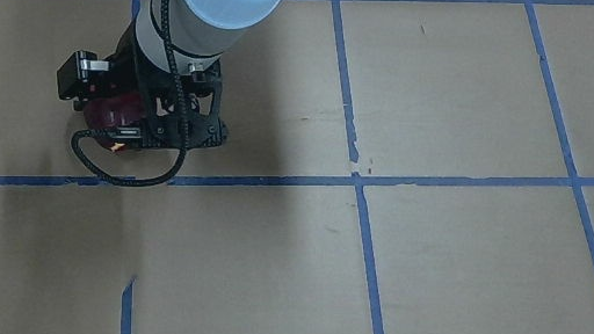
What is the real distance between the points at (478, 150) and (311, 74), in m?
0.201
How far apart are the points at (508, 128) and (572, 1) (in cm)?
20.6
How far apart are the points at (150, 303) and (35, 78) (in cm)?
28.3
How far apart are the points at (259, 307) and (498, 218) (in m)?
0.275
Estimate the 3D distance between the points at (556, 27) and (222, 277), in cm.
51.1
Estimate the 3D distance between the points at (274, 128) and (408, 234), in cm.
18.0
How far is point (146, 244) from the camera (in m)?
0.820
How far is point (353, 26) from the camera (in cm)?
96.1
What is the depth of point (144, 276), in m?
0.801
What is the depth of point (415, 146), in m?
0.892
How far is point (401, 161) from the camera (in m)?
0.875
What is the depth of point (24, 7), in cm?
95.1
